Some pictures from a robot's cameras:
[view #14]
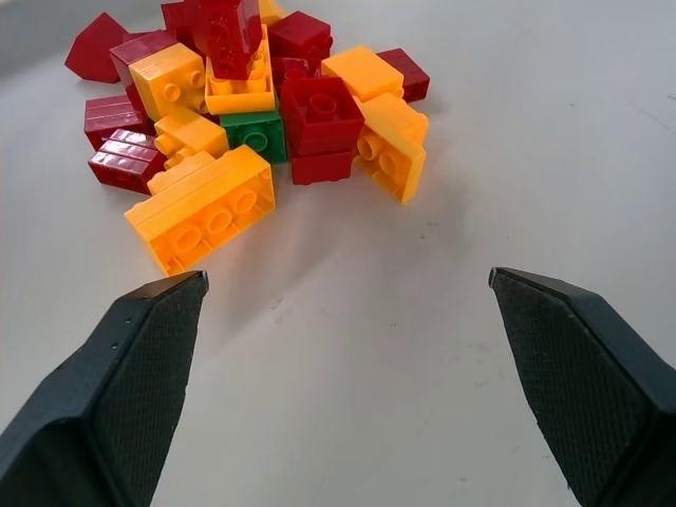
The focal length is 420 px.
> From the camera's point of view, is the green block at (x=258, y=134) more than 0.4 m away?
No
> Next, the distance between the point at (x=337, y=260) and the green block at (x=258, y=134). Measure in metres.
0.070 m
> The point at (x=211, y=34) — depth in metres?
About 0.173 m from the camera.
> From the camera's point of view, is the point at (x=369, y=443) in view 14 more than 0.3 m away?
No
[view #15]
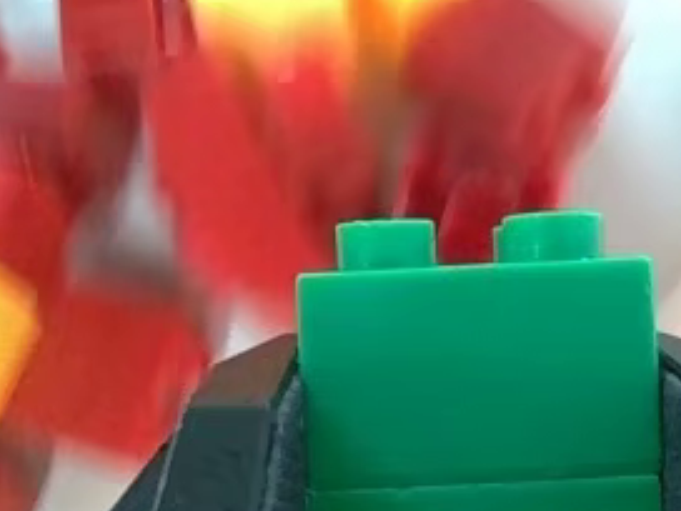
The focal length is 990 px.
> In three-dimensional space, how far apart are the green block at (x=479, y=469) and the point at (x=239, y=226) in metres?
Close to 0.089 m.
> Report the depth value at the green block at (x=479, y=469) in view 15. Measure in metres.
0.085 m from the camera.
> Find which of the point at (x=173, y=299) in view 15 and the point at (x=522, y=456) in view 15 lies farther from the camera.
The point at (x=173, y=299) in view 15 is deeper.
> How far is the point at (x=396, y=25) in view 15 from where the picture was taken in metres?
The camera is 0.183 m from the point at (x=396, y=25) in view 15.
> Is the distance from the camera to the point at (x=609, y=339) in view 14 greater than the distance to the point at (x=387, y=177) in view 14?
No
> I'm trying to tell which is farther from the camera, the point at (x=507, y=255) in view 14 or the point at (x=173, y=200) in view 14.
Probably the point at (x=507, y=255) in view 14.
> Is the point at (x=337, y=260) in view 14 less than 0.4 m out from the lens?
Yes
